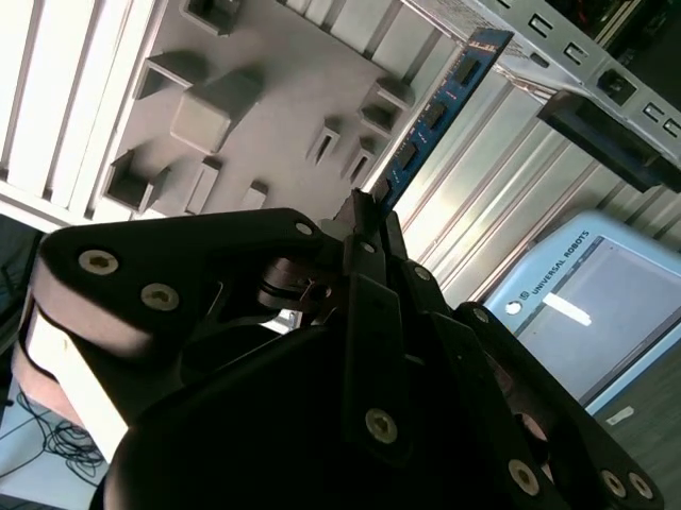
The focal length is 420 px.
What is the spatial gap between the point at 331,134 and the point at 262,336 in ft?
0.887

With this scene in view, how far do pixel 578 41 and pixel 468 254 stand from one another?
0.900 ft

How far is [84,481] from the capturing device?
1.750m

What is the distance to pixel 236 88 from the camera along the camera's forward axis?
30.7cm

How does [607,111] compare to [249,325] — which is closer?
[249,325]

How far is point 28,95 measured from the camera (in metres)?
0.356

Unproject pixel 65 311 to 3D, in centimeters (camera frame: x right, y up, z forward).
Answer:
(-4.7, -1.0, 7.1)

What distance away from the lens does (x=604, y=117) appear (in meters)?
0.223

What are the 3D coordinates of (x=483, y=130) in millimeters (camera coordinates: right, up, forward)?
(130, 109, 378)

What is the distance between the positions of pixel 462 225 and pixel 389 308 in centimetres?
34.9

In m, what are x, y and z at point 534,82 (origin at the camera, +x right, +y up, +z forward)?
(0.131, 0.114, 0.281)

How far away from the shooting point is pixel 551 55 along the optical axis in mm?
191

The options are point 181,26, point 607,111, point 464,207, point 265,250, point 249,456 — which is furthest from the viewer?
point 464,207

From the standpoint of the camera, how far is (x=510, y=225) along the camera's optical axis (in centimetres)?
42.6

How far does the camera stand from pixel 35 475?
5.597 feet

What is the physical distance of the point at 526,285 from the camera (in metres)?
0.421

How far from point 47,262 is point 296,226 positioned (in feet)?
0.196

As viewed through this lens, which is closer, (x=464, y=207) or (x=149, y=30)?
(x=149, y=30)

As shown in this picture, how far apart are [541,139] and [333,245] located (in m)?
0.334

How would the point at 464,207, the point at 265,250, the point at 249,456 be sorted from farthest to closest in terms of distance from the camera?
the point at 464,207 → the point at 265,250 → the point at 249,456

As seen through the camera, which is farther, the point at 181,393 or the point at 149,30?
the point at 149,30

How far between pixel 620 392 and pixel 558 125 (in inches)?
17.35

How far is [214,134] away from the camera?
0.232 m
